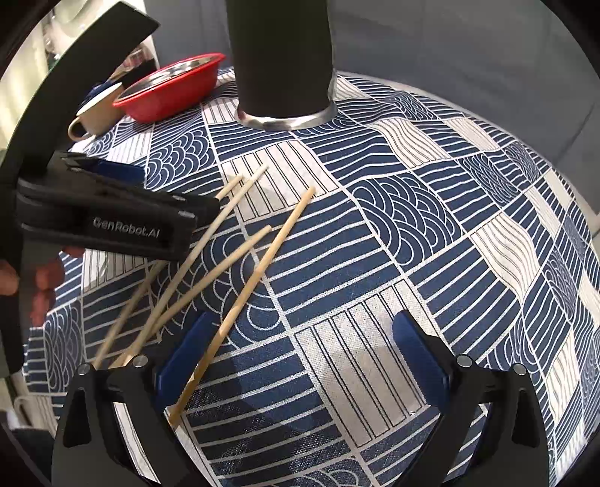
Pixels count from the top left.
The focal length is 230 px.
I'd like the distance from the camera to pixel <390, 303>. Use millimeters. Roughly is fine. Answer: 120 mm
From where this photo was taken, how far away is pixel <169, 212>? Use millimeters. Roughly is fine. Answer: 79 mm
Estimate how far from the lens pixel <291, 376> is. Use millimeters. Roughly is fine. Answer: 102 mm
Depth estimate for pixel <217, 331>, please. Use millimeters. Roughly is fine. Answer: 113 mm
Looking at this photo, what's the depth of pixel <338, 445>? Use millimeters. Roughly is fine. Answer: 82 mm
